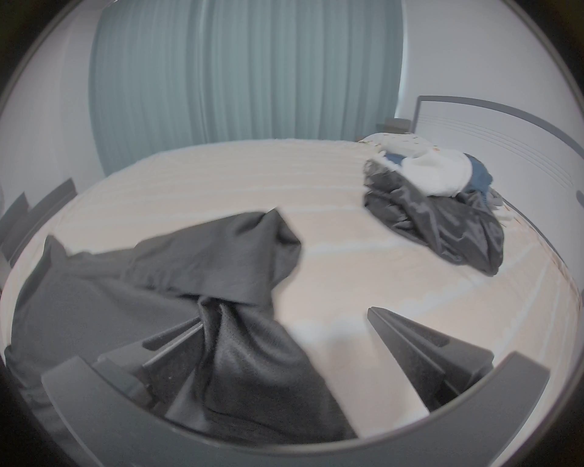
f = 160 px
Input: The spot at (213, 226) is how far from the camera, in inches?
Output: The z-distance from the camera to the spot at (213, 226) is 4.8 inches.
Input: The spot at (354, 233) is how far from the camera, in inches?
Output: The z-distance from the camera to the spot at (354, 233) is 6.9 inches.
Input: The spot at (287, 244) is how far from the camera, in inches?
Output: The z-distance from the camera to the spot at (287, 244) is 5.5 inches.
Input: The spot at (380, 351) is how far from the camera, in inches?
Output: The z-distance from the camera to the spot at (380, 351) is 3.2 inches.
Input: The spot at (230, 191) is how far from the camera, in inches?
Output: The z-distance from the camera to the spot at (230, 191) is 10.2 inches.
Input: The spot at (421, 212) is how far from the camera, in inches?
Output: The z-distance from the camera to the spot at (421, 212) is 6.1 inches.
